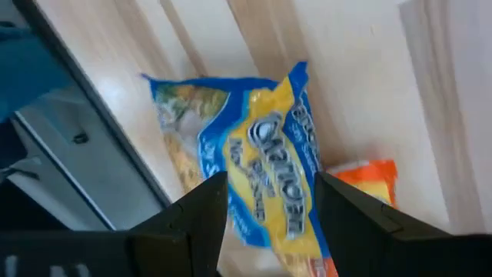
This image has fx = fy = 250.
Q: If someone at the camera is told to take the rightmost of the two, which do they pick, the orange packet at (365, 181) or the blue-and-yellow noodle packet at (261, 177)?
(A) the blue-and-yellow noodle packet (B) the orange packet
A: B
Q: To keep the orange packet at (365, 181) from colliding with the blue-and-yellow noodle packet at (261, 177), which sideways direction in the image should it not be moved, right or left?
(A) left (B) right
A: A
